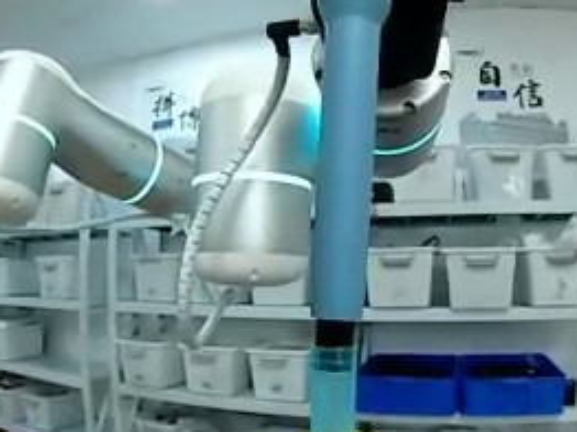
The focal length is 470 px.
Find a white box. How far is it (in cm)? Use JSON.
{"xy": [401, 272], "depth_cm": 177.8}
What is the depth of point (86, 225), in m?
2.187
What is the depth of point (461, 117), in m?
2.314
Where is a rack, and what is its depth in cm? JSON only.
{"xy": [69, 369], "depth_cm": 240.9}
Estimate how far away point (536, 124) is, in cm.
221.5
